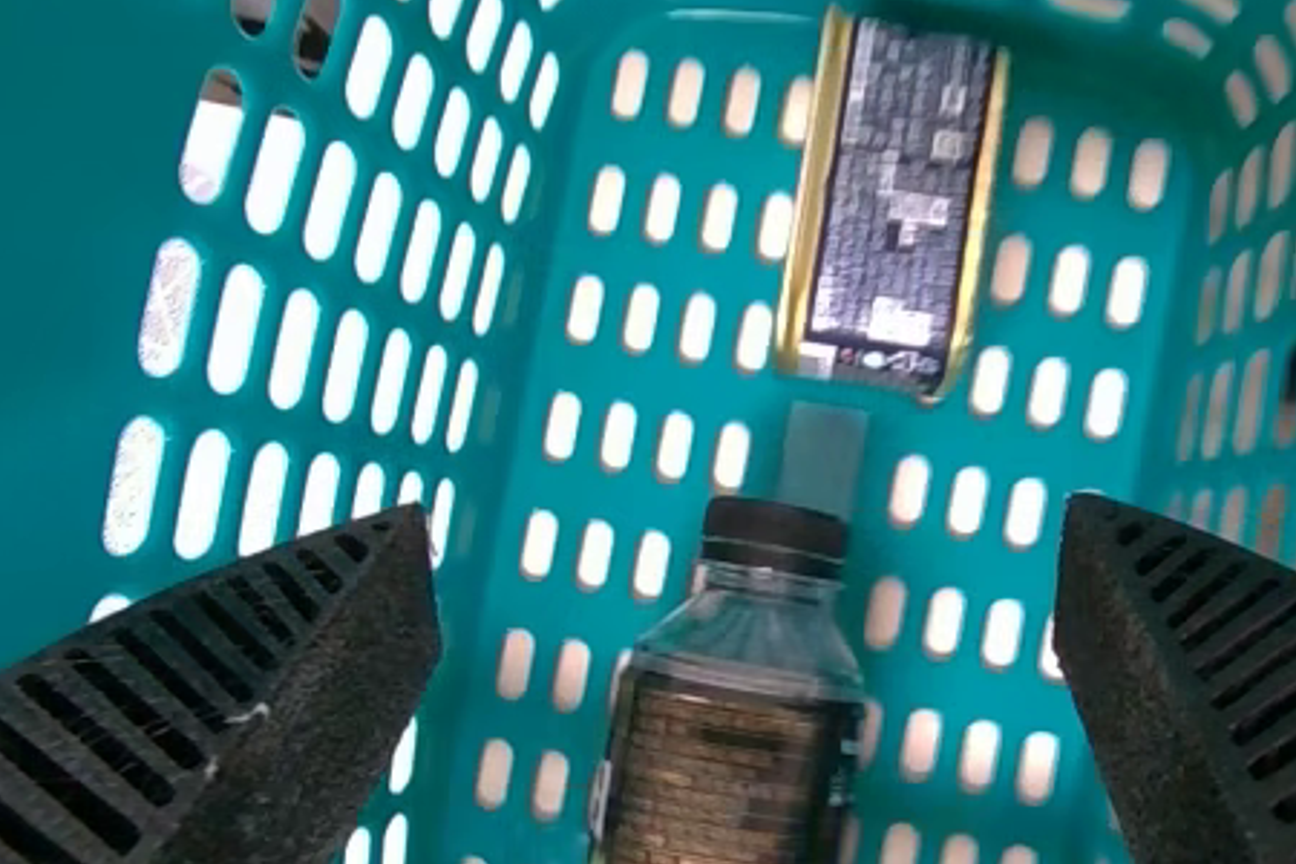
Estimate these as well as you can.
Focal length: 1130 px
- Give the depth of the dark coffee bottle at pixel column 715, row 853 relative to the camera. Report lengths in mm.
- 277 mm
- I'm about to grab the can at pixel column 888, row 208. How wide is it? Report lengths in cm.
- 5.1 cm
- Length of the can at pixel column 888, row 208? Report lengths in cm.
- 9.4 cm
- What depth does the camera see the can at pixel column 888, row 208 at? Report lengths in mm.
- 299 mm
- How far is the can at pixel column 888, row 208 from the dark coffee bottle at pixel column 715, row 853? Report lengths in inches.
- 6.8 in
